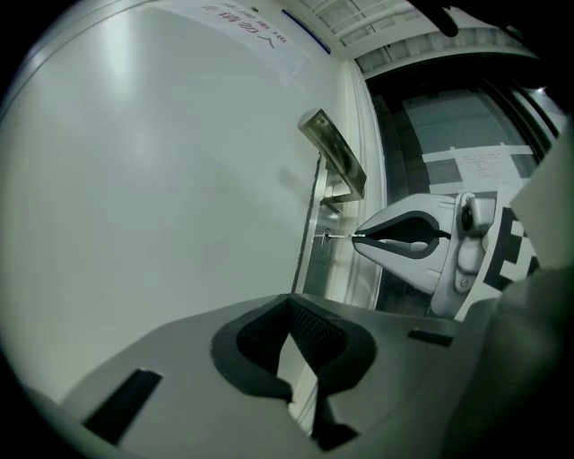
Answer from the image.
- Which is closer to the camera if you compare point column 258, row 150 and point column 296, row 333?
- Point column 296, row 333.
- What's the camera's distance to point column 396, row 188?
- 0.423m.
- Camera-to-point column 250, row 215 range?
- 0.125m.
